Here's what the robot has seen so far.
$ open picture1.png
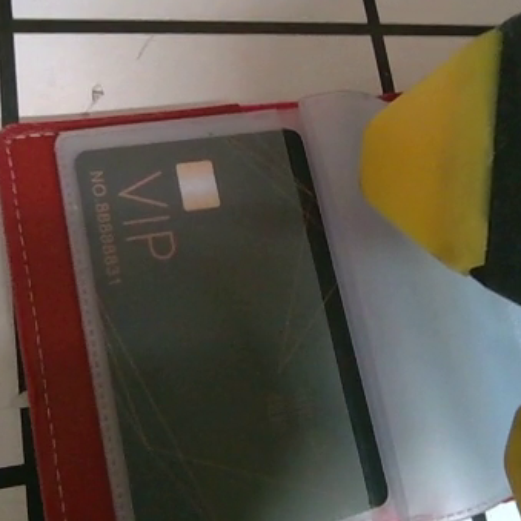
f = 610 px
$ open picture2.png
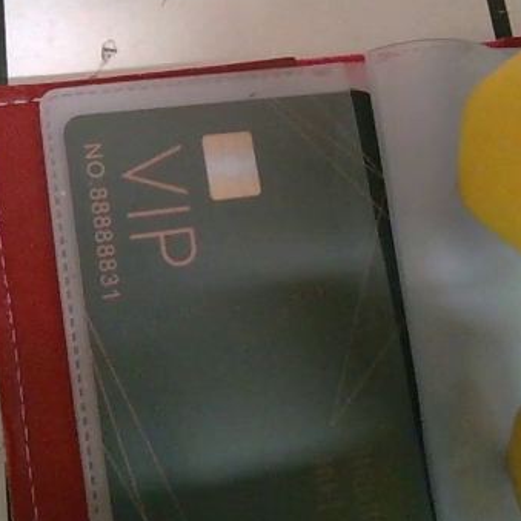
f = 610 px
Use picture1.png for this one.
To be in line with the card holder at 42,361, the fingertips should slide 3.3 cm left.
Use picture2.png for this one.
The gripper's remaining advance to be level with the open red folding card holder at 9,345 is 0.6 cm.
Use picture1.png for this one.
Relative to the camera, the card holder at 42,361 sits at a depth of 12.1 cm.
